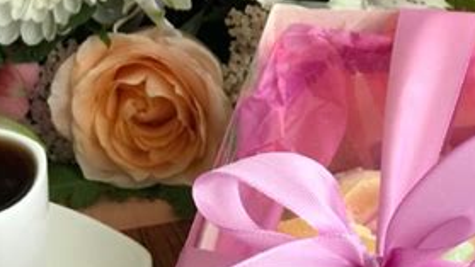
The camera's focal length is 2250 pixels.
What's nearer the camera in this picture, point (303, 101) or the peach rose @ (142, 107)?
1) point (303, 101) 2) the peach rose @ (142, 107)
1)
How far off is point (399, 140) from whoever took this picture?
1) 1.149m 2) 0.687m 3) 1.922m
2)
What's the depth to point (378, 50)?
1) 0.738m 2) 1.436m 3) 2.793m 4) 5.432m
1)
